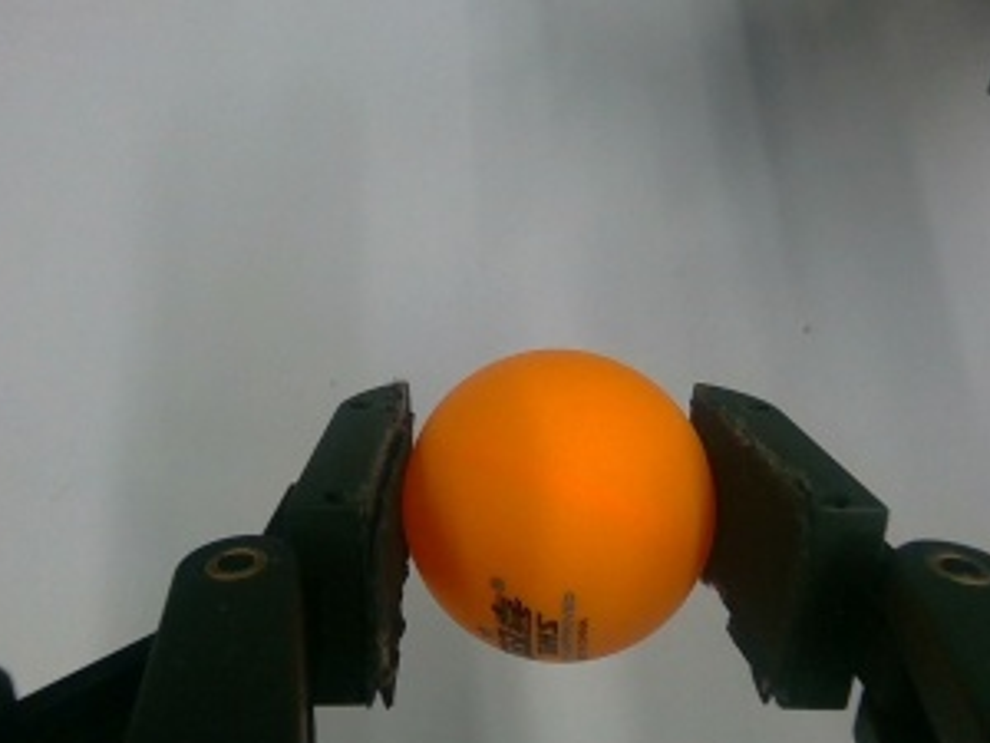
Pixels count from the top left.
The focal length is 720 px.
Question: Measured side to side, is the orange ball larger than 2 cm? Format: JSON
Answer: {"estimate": true}

